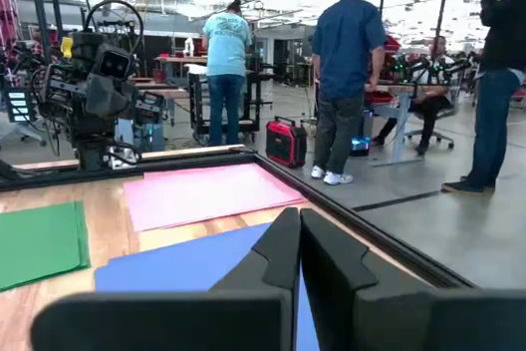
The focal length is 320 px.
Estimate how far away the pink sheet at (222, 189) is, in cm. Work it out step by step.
Actual span ≈ 30.0 cm
Edge pixels: (129, 205), (278, 180)
Span in pixels = √((278 - 129)² + (205 - 180)²) = 151 px
Distance = focal length · actual span / span in pixels = 320 · 30.0 / 151 = 63.6 cm
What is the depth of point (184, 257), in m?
0.43
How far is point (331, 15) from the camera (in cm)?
201.8
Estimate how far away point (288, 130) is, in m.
2.87
